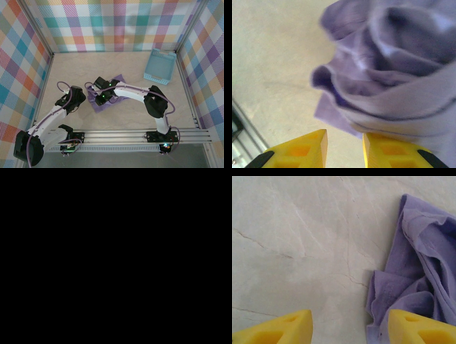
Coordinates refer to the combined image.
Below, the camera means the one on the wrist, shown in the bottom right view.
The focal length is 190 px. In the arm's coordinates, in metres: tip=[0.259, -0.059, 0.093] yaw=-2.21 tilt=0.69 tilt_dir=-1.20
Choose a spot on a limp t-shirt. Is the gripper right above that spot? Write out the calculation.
Limp t-shirt: pixel (438, 276)
Where the gripper would land: (314, 298)
Gap right in the picture ≈ 0.095 m
Gap up in the picture ≈ 0.017 m
Picture right, in the arm's axes = (cos(yaw), sin(yaw)) = (cos(-2.21), sin(-2.21)) = (-0.597, -0.803)
Picture up, in the arm's axes = (-sin(yaw), cos(yaw)) = (0.803, -0.597)
Move = gap right × picture right + gap up × picture up = 0.095 × (-0.597, -0.803) + 0.017 × (0.803, -0.597) = (-0.043, -0.086) m
New position = tip + move = (0.259, -0.059) + (-0.043, -0.086) = (0.216, -0.145) m
Length of the move = √((-0.043)² + (-0.086)²) = 0.096 m
Lined up (within 0.02 m)? 0.096 ≥ 0.02, so no
